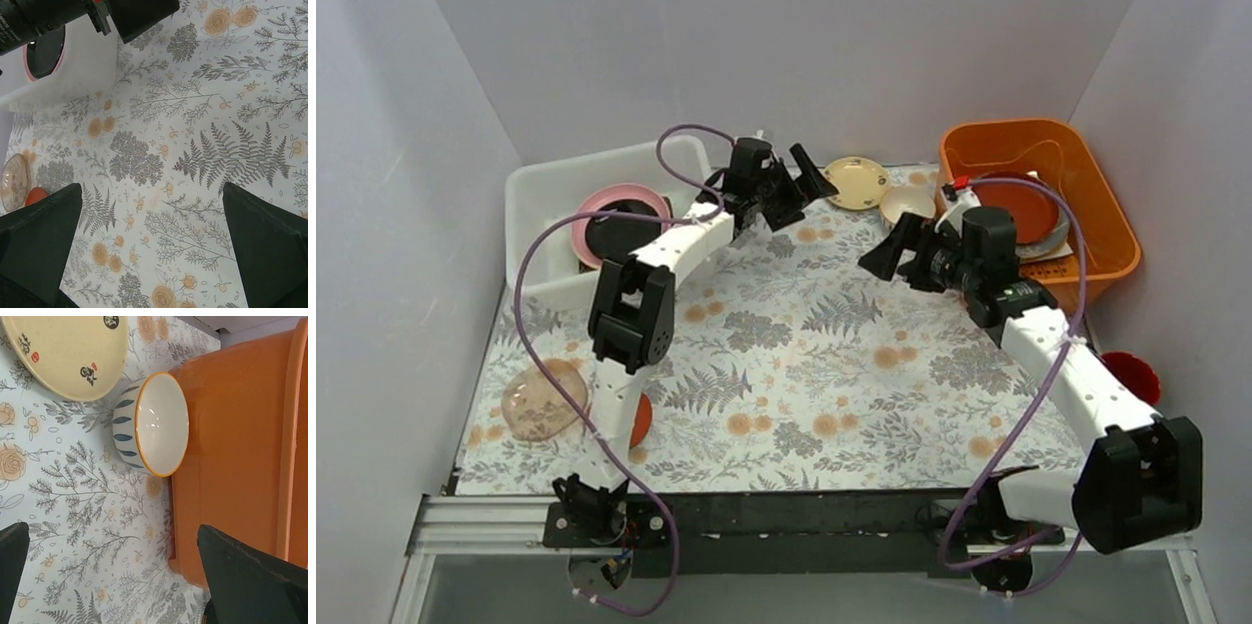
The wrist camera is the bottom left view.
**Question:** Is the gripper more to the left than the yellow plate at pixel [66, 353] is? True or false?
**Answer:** False

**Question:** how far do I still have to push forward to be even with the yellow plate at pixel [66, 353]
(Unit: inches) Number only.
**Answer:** 7.4

